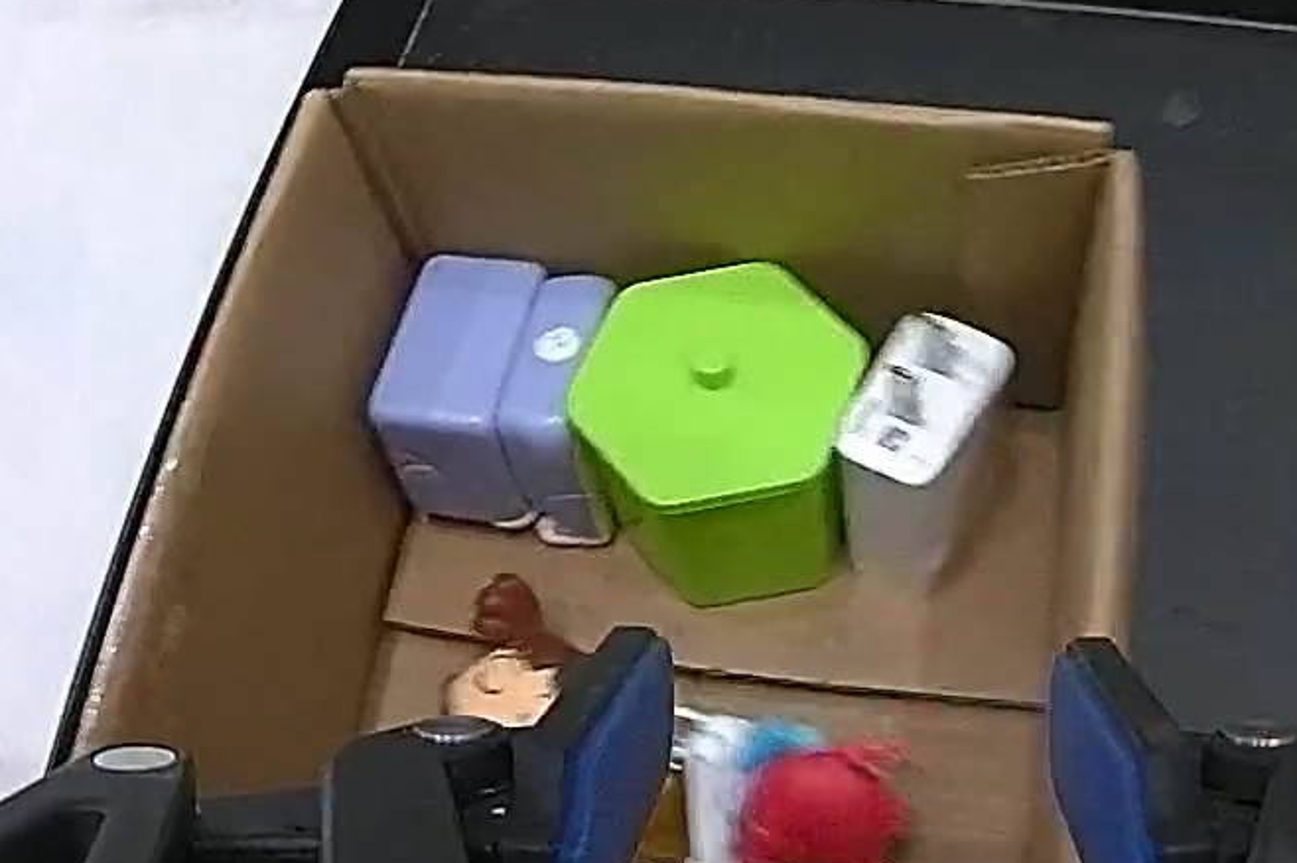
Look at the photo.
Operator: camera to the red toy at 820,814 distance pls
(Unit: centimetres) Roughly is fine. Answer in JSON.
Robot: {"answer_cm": 26}
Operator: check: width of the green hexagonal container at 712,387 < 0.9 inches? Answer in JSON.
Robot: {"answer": false}
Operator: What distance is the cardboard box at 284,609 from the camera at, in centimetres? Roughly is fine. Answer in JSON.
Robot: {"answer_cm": 26}
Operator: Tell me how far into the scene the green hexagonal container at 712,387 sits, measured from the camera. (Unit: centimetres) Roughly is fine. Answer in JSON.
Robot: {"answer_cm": 28}
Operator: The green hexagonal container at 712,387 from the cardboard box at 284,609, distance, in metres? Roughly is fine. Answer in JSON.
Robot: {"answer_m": 0.09}
